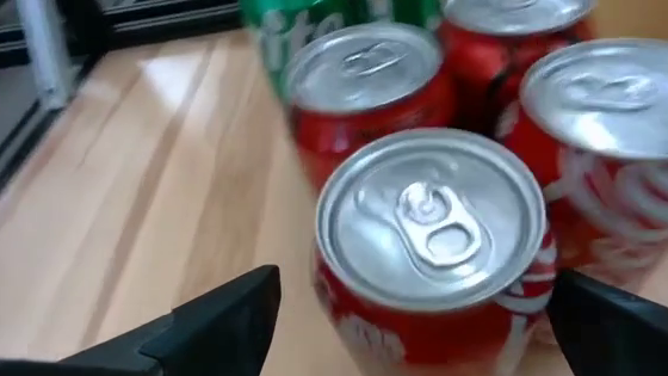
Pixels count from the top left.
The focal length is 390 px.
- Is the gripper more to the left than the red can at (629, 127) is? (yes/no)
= yes
